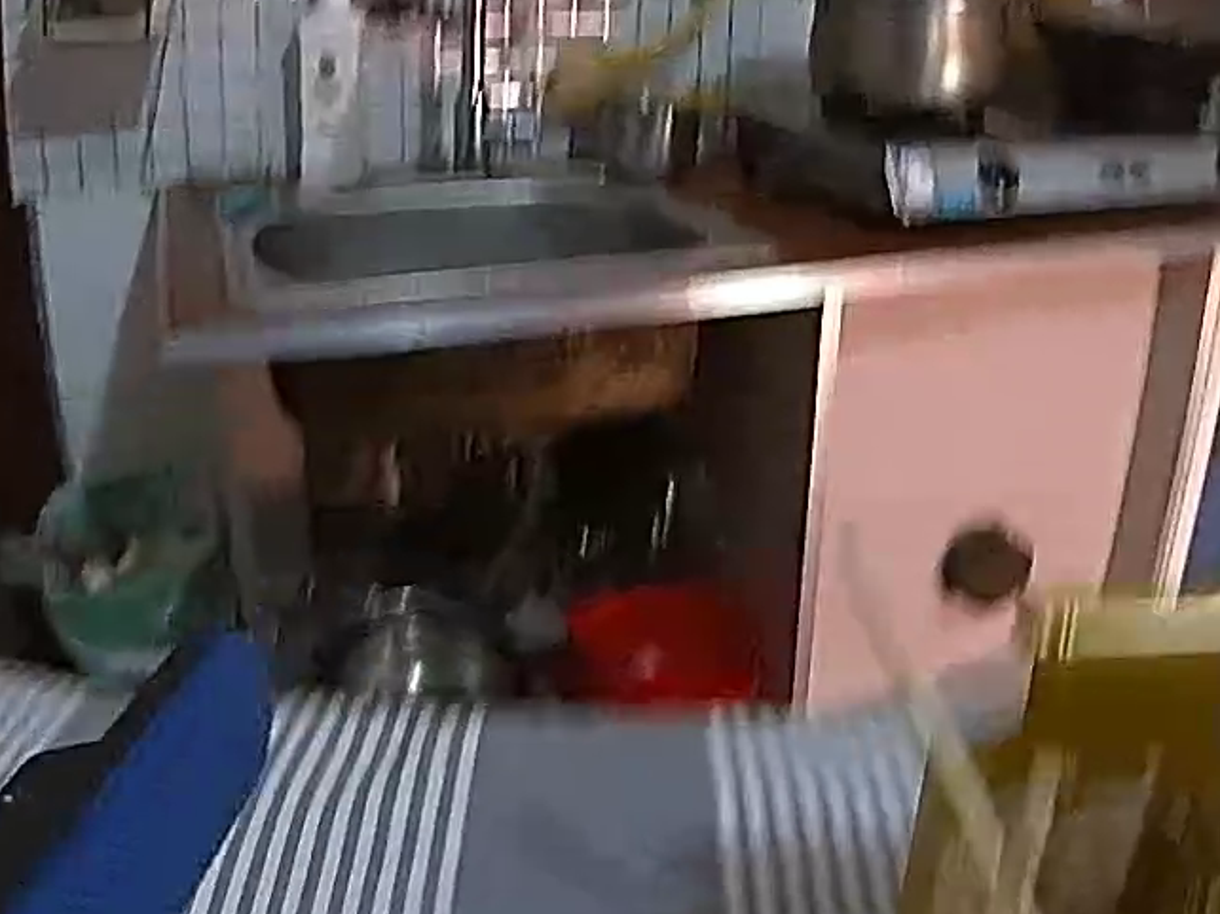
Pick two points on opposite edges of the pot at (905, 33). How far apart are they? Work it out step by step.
Real span ≈ 23.3 cm
Edges: (813, 20), (1006, 26)
Apparent span = √((1006 − 813)² + (26 − 20)²) = 193 px
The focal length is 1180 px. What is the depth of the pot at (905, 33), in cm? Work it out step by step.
Depth = focal length × real span / apparent span = 1180 × 23.3 / 193 = 142.5 cm
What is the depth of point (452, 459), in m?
1.458
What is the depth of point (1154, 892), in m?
0.278
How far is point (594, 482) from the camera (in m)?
1.518
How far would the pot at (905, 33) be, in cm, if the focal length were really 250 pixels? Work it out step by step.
Depth = focal length × real span / apparent span = 250 × 23.3 / 193 = 30.2 cm
